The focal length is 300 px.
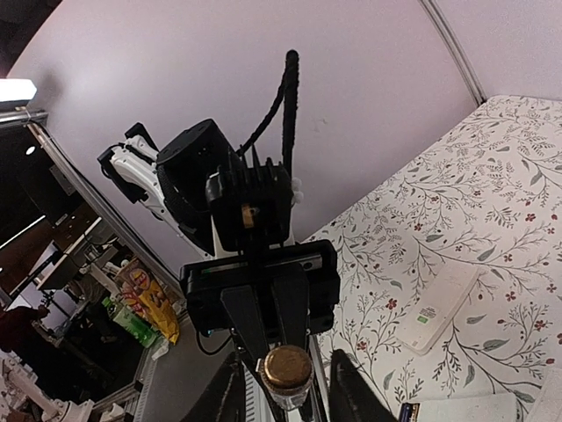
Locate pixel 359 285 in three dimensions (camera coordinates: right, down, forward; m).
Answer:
(0.133, 0.130, 0.494)

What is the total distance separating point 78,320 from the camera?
290.1cm

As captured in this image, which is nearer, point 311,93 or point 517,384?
point 517,384

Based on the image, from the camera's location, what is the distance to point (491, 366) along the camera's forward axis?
0.237 meters

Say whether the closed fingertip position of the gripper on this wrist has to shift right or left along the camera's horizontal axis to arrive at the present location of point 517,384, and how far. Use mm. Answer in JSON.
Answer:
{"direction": "right", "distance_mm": 235}

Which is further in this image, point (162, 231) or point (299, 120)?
point (162, 231)

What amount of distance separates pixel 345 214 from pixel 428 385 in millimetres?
480

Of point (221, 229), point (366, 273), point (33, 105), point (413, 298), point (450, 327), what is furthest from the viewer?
point (33, 105)

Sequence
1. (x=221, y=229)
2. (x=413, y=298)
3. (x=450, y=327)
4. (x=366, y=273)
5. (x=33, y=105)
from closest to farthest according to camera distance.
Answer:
(x=221, y=229), (x=450, y=327), (x=413, y=298), (x=366, y=273), (x=33, y=105)

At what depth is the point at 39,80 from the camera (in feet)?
1.848

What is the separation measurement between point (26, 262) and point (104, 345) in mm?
1555

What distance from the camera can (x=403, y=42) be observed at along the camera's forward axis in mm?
650

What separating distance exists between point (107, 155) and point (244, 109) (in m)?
0.359

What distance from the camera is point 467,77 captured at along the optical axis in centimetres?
68.1

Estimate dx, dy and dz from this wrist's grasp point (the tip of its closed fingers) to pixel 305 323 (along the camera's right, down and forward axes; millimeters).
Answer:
(11, 7, 56)

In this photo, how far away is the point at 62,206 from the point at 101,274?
1.569ft

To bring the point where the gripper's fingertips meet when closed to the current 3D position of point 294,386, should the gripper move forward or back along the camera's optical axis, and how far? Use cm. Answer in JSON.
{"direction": "back", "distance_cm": 2.6}

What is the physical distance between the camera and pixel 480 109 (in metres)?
0.643

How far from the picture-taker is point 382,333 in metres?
0.381

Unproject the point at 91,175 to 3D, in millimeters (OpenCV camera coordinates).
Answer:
(-497, -89, 671)

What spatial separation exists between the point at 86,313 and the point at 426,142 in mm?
3667

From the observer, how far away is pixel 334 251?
0.630 ft

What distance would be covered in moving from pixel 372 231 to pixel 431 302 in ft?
0.844

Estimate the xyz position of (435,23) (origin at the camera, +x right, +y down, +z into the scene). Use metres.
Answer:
(0.413, -0.503, 0.629)

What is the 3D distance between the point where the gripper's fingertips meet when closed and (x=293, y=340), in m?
0.051

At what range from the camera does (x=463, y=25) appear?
1.864ft
